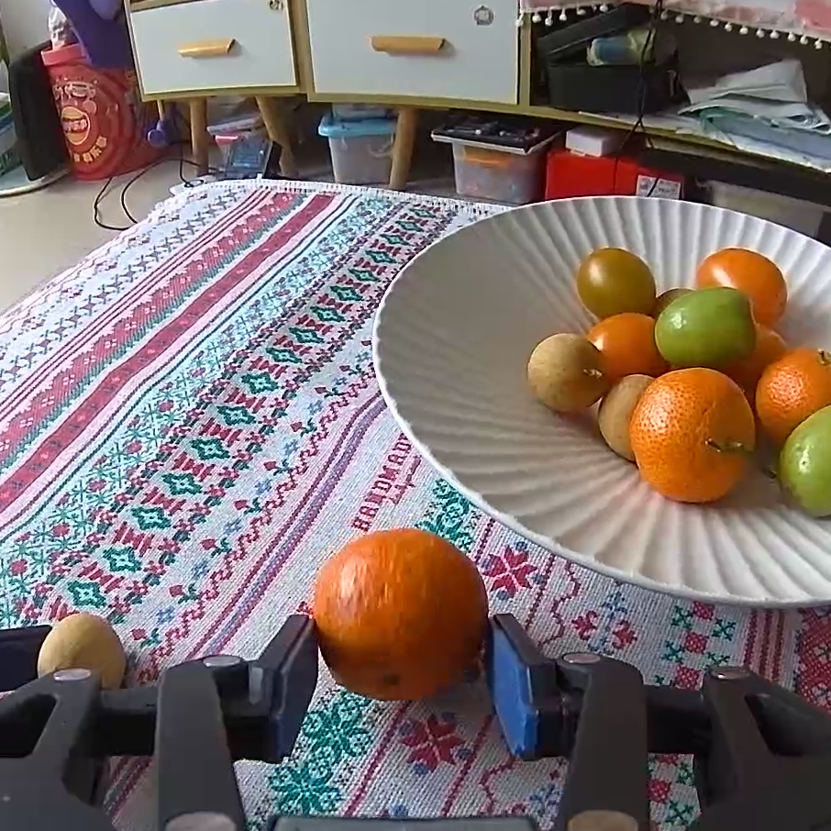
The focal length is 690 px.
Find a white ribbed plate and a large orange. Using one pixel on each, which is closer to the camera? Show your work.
White ribbed plate: pixel (459, 326), depth ≈ 23.2 cm
Large orange: pixel (397, 600), depth ≈ 12.9 cm
Depths: 12.9 < 23.2
Closer: large orange
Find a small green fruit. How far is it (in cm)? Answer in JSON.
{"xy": [830, 455], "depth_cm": 15.6}
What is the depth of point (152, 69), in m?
1.100
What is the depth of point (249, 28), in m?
0.990
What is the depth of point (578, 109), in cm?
91.0
